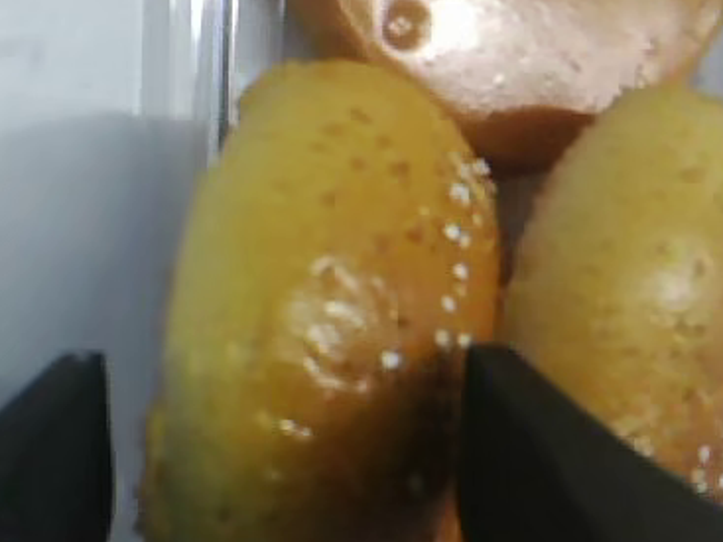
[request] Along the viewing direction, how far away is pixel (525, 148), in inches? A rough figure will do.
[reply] I'd estimate 7 inches.
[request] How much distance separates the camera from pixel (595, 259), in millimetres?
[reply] 135 millimetres or so.
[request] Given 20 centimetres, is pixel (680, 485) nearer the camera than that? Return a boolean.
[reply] True
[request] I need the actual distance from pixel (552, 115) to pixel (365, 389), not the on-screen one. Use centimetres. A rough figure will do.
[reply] 8 centimetres or so.
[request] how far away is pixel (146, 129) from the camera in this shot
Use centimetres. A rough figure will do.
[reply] It's roughly 17 centimetres from the lens.
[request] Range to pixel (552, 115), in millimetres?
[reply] Depth: 176 millimetres.
